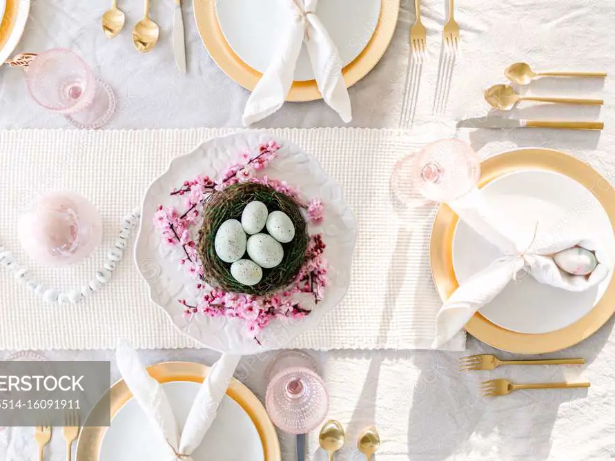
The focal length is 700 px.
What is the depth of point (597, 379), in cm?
119.6
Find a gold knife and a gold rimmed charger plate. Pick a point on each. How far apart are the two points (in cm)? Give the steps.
Gold knife: at (527, 123), depth: about 117.8 cm
Gold rimmed charger plate: at (171, 375), depth: about 115.5 cm
Difference across the image: about 73.3 cm
Depth difference = 117.8 - 115.5 = 2.3 cm
Distance = sqrt(difference across the image^2 + depth difference^2) = sqrt(73.3^2 + 2.3^2) = 73.3 cm
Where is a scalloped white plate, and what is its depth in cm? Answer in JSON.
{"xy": [183, 284], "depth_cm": 98.8}
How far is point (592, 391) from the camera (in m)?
1.195
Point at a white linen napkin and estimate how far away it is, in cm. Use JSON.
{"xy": [163, 408], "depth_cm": 111.1}
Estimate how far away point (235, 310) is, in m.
0.943
